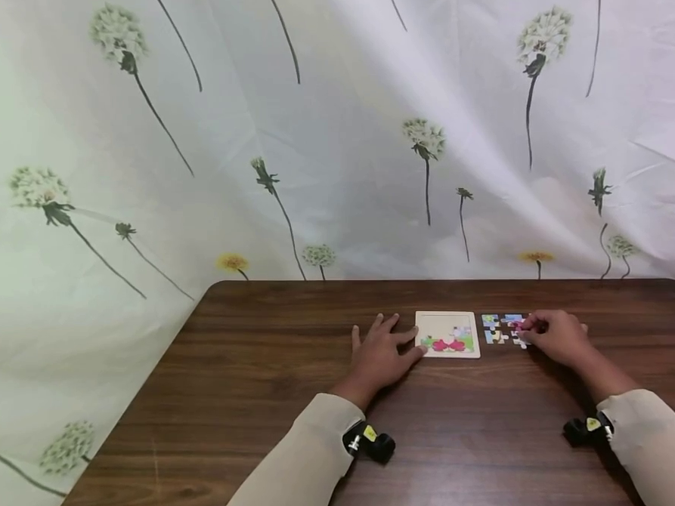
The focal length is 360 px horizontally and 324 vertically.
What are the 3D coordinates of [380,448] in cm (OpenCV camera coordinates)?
(5.6, 28.0, 46.9)

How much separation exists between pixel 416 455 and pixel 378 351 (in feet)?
0.52

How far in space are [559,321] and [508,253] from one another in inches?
7.60

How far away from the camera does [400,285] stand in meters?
0.77

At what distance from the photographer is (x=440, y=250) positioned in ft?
2.33

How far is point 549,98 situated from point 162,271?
0.70m

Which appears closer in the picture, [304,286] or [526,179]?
[526,179]

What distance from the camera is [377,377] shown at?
0.52 m

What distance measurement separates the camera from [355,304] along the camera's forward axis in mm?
725

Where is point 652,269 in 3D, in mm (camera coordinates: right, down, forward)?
(628, 38, 640)

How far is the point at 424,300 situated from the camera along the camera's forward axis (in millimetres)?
709

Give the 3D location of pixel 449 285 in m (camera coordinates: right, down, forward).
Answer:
(0.237, 0.077, 0.747)

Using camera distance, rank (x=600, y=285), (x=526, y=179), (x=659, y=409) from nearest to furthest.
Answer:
(x=659, y=409) < (x=526, y=179) < (x=600, y=285)

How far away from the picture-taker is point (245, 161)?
62.1 cm

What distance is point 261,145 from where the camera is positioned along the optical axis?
603 millimetres

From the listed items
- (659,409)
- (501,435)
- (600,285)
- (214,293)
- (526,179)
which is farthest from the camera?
(214,293)

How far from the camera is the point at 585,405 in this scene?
0.49 meters

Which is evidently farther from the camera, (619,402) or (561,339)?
(561,339)

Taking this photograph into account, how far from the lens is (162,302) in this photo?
682 mm

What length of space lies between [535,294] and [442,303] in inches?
7.50

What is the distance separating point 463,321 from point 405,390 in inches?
7.07

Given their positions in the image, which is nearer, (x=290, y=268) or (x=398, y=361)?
(x=398, y=361)

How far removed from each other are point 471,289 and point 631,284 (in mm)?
323
